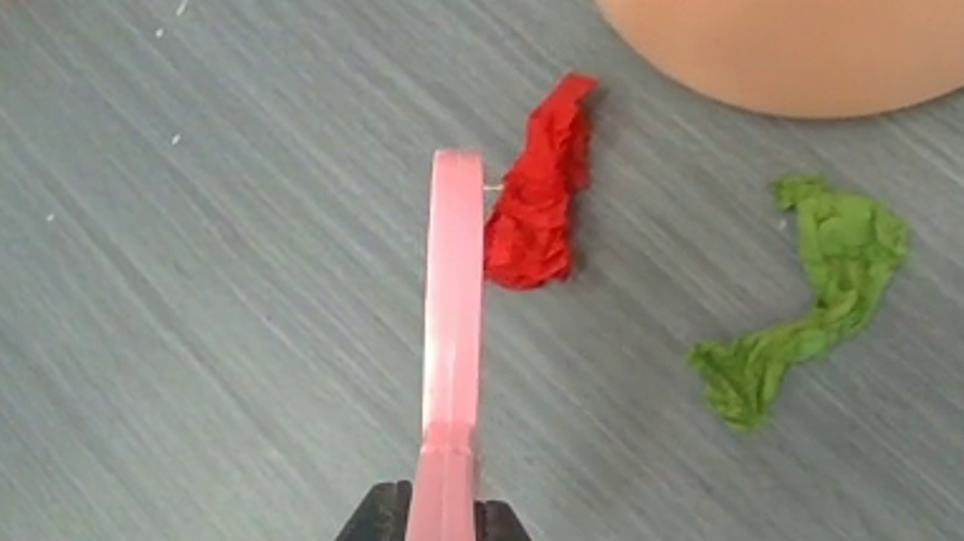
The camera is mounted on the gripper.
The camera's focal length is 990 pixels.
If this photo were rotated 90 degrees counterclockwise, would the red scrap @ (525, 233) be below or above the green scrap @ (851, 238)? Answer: below
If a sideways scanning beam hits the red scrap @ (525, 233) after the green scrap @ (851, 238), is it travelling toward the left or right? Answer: left
